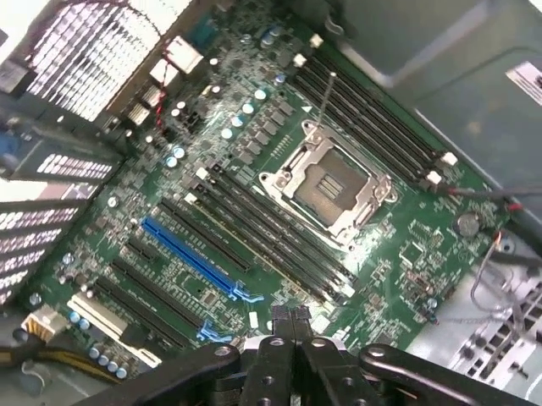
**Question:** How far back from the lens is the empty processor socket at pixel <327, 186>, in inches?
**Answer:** 10.9 in

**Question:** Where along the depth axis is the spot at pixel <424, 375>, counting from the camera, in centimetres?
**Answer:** 8.5 cm

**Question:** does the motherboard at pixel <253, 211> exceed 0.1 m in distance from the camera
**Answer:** yes

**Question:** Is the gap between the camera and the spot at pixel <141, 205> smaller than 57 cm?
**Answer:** yes

